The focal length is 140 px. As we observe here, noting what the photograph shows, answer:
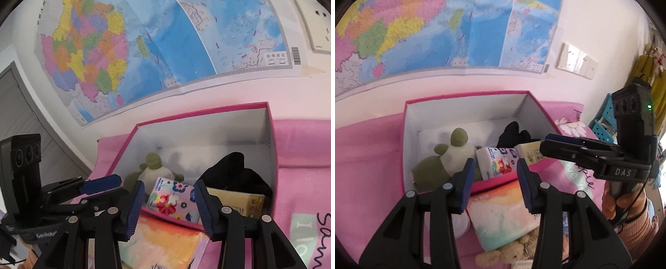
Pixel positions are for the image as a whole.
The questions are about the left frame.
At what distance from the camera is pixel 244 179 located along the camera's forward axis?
155 mm

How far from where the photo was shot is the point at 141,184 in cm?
10.9

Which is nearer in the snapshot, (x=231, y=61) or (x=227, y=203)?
(x=227, y=203)

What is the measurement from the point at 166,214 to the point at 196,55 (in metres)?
0.241

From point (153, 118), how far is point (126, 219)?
0.311 metres

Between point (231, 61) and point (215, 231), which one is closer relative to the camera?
point (215, 231)

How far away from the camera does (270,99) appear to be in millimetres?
178

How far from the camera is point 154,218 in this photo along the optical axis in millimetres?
176

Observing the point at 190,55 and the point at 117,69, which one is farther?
the point at 117,69

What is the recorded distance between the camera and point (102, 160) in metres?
0.553

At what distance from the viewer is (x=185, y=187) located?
0.573 feet

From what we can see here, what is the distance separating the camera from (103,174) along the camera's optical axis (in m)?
0.456

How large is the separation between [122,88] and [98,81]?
9.8cm

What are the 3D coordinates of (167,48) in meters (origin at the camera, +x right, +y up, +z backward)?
(0.002, 0.150, -0.211)

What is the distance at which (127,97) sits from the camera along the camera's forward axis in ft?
1.152

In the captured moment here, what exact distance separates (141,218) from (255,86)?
0.278 m

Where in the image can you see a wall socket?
(322, 29)

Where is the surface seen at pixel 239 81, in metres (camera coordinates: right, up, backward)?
(0.117, 0.089, -0.193)
